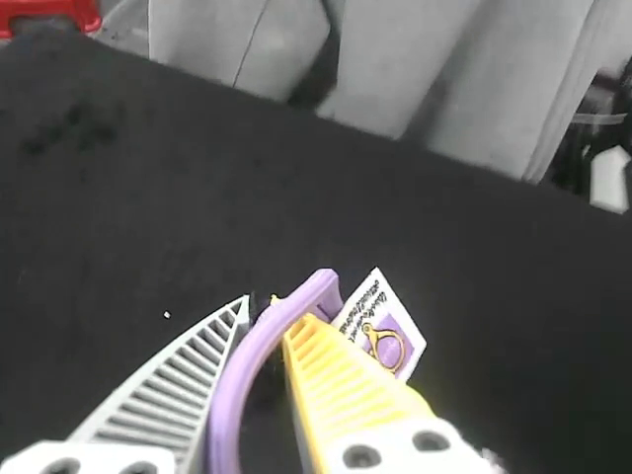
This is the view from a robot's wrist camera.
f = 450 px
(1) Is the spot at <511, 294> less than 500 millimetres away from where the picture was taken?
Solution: yes
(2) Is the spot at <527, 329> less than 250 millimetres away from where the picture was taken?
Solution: no
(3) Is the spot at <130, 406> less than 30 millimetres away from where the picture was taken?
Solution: no
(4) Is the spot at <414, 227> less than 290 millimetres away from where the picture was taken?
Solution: no
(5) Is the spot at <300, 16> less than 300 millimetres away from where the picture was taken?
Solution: no
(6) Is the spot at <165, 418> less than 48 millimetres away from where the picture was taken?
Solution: no
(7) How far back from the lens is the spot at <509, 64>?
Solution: 540 millimetres.
